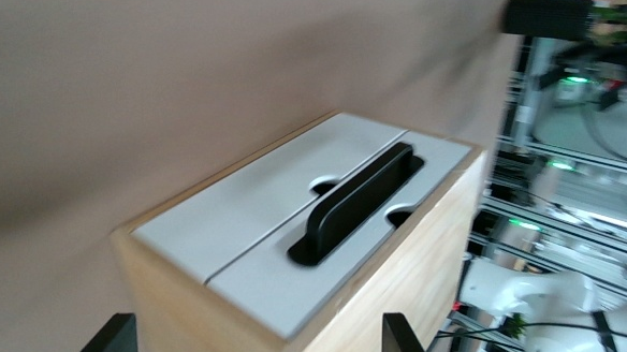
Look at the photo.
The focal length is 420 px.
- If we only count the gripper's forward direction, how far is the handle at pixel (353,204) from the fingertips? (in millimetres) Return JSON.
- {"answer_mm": 190}
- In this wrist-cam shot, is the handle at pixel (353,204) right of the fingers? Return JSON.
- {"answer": true}
